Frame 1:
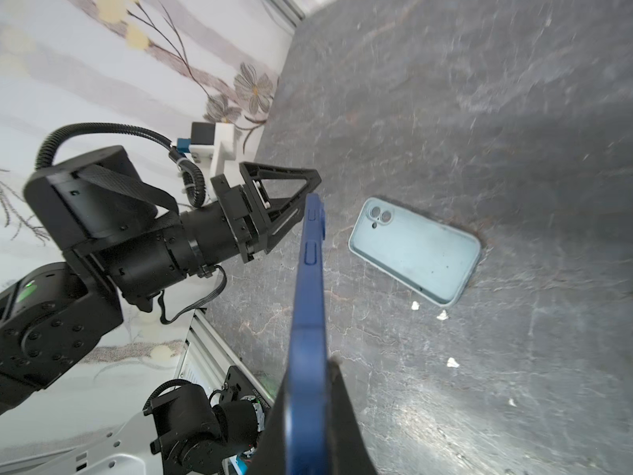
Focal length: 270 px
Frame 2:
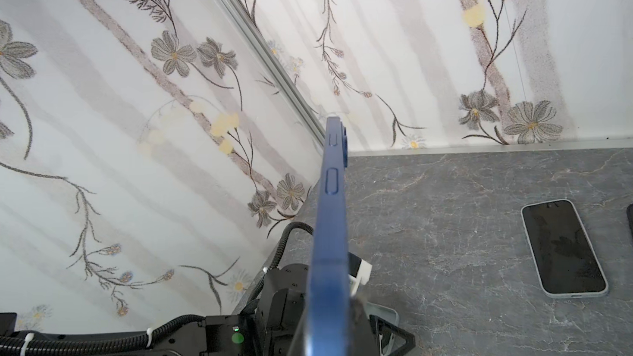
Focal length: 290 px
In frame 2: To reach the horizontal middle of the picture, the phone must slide left.
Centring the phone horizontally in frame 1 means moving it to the left.
